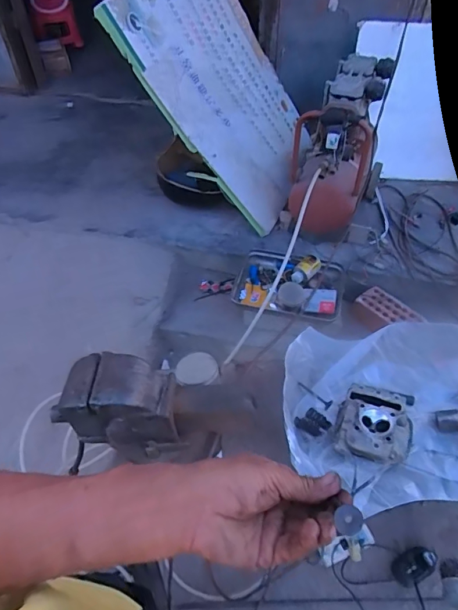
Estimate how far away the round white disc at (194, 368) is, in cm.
85.4
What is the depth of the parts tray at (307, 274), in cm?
146.8
